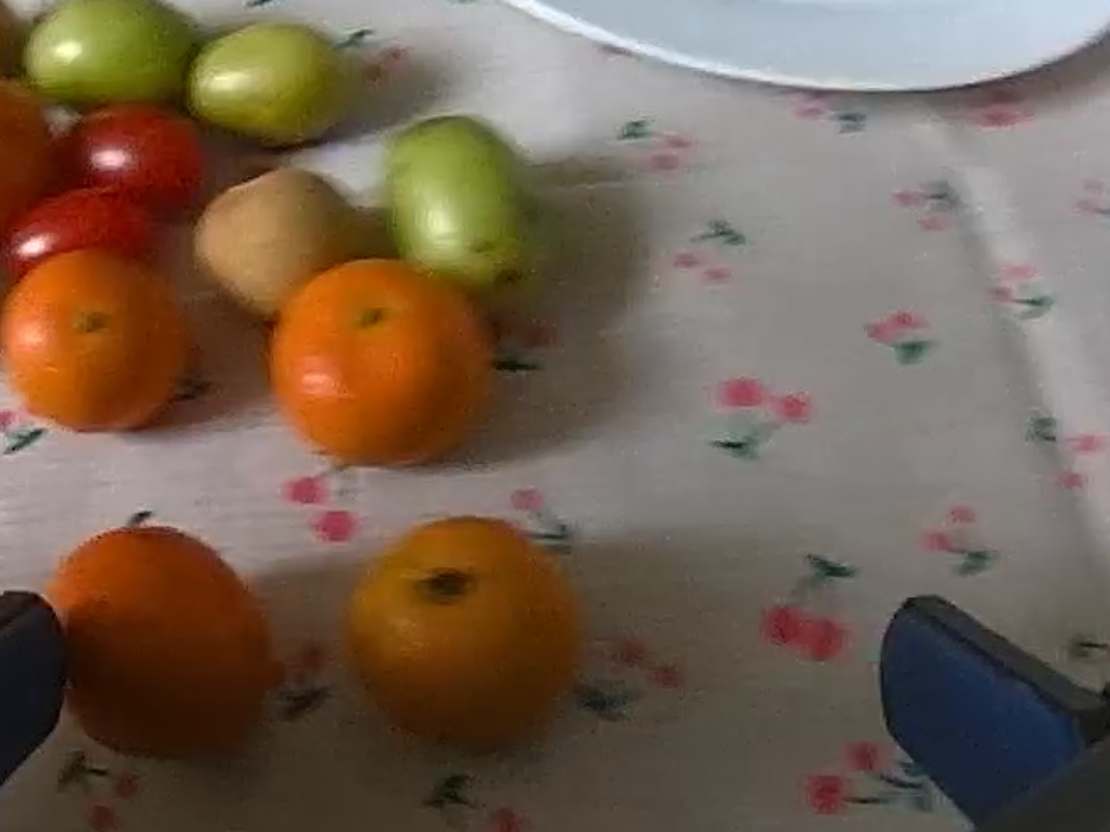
Is the fruit @ [466, 626] wider than 5 cm across? Return a boolean. false
Can you confirm whether the orange @ [382, 353] is narrower than 4.5 cm? Return a boolean. true
In the photo, is the fruit @ [466, 626] further right or further left than the red tomato @ [147, 156]? right
To bring the orange @ [382, 353] to the red tomato @ [147, 156], should the robot move it toward the left or the right side of the image? left
Up or down in the image: which way must the fruit @ [466, 626] move to reach the orange @ [382, 353]? up
